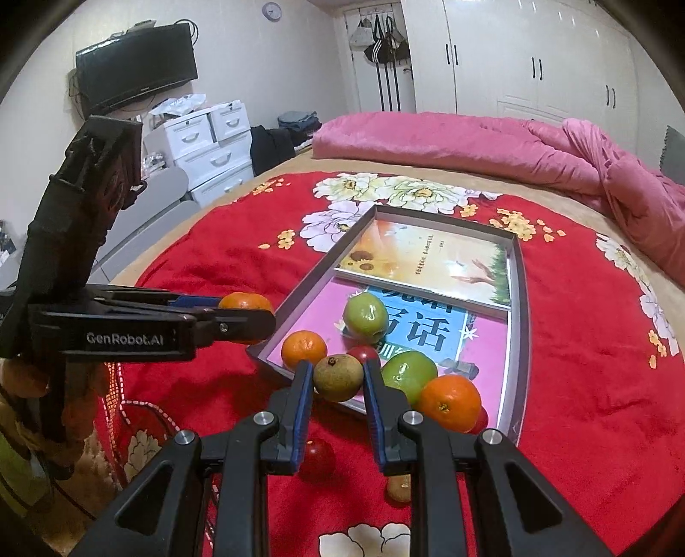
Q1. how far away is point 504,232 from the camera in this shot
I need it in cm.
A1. 31.4 centimeters or so.

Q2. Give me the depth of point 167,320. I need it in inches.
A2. 3.4 inches from the camera.

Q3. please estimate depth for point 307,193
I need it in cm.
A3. 50.5 centimeters.

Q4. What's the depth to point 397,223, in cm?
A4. 38.2 centimeters or so.

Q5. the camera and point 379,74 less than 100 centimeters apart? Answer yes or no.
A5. No.

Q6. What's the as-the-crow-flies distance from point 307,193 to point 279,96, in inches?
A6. It comes to 84.0 inches.

